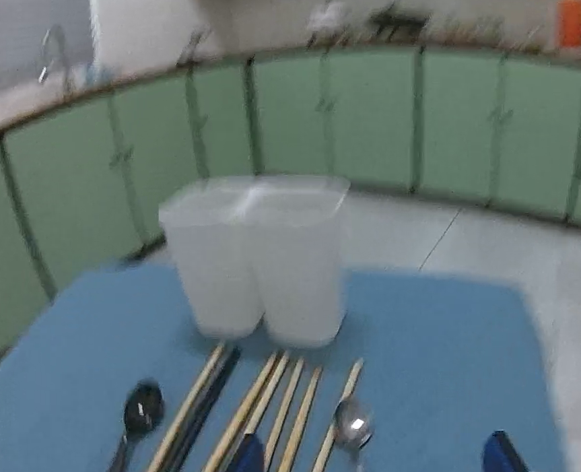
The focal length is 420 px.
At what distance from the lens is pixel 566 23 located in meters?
1.247

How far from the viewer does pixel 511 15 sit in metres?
1.729

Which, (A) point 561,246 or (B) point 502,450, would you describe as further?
(A) point 561,246

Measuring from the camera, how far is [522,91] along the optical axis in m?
1.429

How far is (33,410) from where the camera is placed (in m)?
0.318

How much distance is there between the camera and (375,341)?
0.337 metres

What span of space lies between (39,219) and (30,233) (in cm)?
6.0

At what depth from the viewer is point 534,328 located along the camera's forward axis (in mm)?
321

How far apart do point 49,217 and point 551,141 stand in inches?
76.74

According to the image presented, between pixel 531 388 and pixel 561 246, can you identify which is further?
pixel 561 246

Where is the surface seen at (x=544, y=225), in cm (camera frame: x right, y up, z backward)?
(110.2, 9.5, -159.1)

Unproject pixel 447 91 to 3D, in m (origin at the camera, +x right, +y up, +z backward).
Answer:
(0.630, 0.649, -1.623)

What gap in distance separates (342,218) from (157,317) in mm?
238

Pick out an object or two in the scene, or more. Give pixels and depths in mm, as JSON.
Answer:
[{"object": "white holder", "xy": [260, 264], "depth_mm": 324}, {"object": "metal spoon", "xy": [353, 424], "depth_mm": 244}]

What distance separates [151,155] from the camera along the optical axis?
1.698 metres

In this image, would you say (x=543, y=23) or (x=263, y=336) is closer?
(x=263, y=336)

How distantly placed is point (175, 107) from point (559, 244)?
173.7cm

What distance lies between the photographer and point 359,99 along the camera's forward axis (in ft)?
6.136
